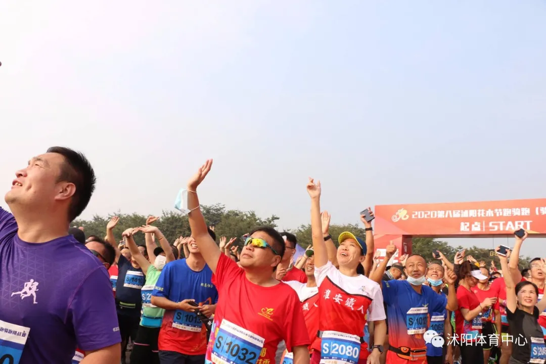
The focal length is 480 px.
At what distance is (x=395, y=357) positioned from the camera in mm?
6145

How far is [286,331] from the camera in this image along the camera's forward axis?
11.3 ft

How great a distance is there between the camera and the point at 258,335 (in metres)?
3.41

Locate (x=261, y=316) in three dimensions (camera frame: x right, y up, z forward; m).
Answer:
(-0.08, -0.97, 3.46)

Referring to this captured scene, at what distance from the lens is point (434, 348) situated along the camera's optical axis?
7.11 metres

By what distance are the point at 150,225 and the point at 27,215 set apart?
5209 mm

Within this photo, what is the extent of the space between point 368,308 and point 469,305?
4013 mm

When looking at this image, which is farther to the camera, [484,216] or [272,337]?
[484,216]

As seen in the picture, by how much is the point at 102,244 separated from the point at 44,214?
3504 mm

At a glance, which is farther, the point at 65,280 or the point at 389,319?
the point at 389,319

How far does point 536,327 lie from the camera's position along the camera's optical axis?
648 cm

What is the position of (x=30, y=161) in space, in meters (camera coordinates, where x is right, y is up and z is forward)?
(-1.17, 0.10, 2.31)

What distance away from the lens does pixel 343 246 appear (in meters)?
5.30

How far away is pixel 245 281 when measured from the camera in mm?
3740

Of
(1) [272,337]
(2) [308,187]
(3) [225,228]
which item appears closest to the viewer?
(1) [272,337]

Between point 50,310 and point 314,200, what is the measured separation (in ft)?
10.2

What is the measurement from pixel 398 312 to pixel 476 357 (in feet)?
9.50

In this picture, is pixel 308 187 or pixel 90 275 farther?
pixel 308 187

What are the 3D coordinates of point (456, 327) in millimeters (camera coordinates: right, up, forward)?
(3191, -2533, 8352)

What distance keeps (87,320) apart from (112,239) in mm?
6175

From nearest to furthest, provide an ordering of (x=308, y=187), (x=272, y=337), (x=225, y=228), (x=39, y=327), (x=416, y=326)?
(x=39, y=327)
(x=272, y=337)
(x=308, y=187)
(x=416, y=326)
(x=225, y=228)

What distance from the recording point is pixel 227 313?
11.7 feet

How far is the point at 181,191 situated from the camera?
3.77 metres
